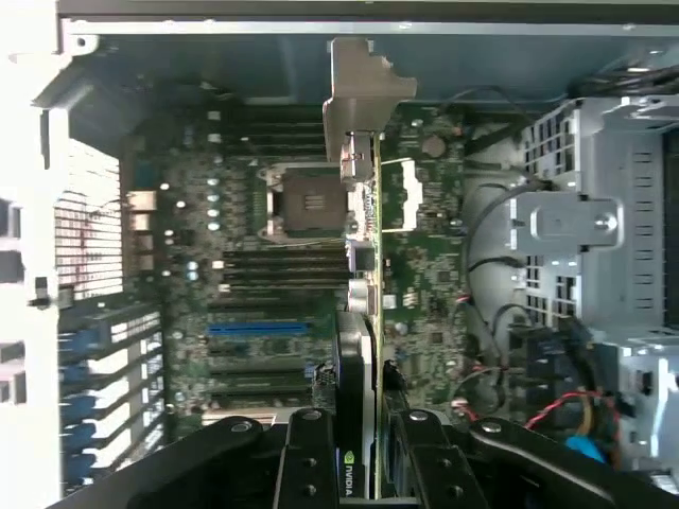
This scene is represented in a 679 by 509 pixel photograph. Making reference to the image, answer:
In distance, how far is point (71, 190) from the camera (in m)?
0.278

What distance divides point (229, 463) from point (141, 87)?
0.326 meters

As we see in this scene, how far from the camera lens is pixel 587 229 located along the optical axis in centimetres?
32.1

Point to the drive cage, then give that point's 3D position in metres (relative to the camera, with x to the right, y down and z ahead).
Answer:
(594, 223), at (0.198, -0.028, 0.321)

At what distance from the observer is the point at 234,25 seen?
24.2 cm

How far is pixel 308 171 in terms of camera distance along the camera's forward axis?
0.390 m

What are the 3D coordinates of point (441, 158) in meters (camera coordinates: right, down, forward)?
(0.098, -0.096, 0.396)

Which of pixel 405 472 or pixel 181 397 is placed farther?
pixel 181 397

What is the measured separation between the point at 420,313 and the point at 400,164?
14.2cm

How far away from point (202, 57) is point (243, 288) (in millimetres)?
195

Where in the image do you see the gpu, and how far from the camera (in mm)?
[352, 362], 132 mm

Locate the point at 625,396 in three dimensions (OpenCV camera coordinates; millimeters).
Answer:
(221, 105, 318)

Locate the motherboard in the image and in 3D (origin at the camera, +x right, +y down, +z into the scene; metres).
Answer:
(266,276), at (-0.067, 0.016, 0.388)

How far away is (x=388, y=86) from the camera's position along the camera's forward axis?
0.123 meters

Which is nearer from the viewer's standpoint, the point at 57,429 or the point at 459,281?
the point at 57,429

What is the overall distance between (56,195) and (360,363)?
0.218 m

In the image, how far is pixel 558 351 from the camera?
1.035ft

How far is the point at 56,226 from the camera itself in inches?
9.71

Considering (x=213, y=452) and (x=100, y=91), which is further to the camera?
(x=100, y=91)

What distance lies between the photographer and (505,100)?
15.04 inches
